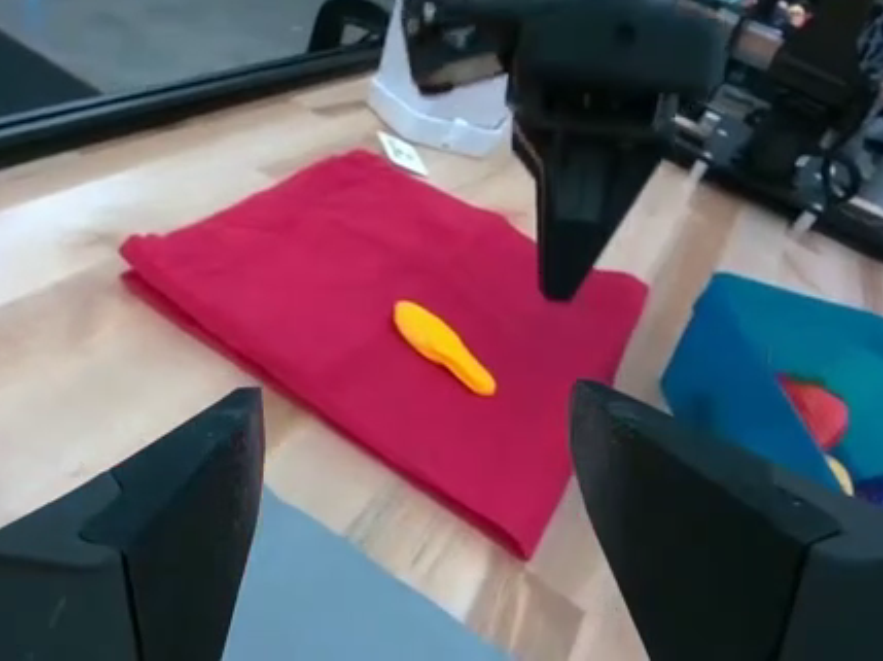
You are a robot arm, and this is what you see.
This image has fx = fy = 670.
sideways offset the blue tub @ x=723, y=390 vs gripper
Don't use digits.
Right by seventeen centimetres.

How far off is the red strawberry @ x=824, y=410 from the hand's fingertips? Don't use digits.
Thirty-two centimetres.

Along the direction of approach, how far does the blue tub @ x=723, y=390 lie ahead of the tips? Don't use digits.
Nineteen centimetres.

